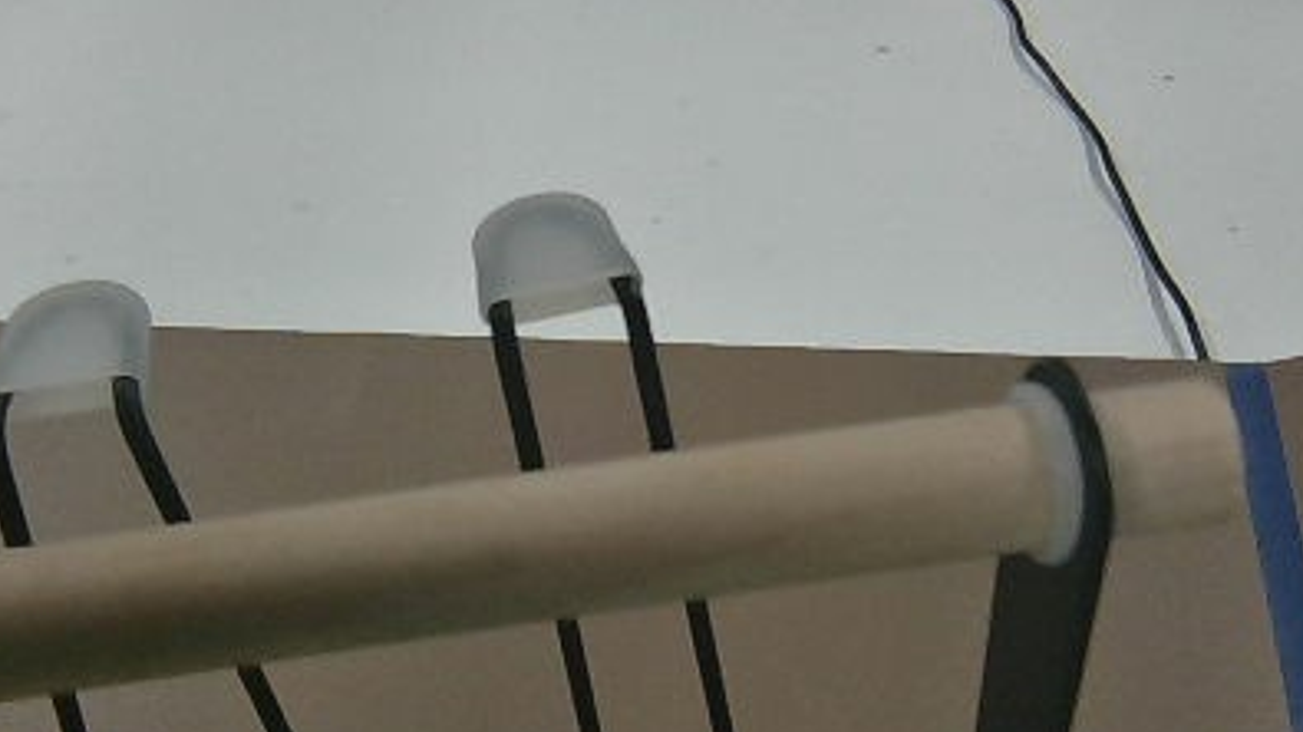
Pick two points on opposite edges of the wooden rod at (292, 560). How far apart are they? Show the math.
True size: about 1.4 cm
Edge pixels: (285, 508), (307, 655)
Apparent size = sqrt((307 - 285)^2 + (655 - 508)^2) = 149 px
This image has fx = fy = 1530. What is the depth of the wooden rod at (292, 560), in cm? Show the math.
Distance = focal length * true size / apparent size = 1530 * 1.4 / 149 = 14.4 cm
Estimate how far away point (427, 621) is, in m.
0.14
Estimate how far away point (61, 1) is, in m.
0.78
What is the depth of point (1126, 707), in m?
0.33
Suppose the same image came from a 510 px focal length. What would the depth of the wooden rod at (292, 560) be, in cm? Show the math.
Distance = focal length * true size / apparent size = 510 * 1.4 / 149 = 4.8 cm
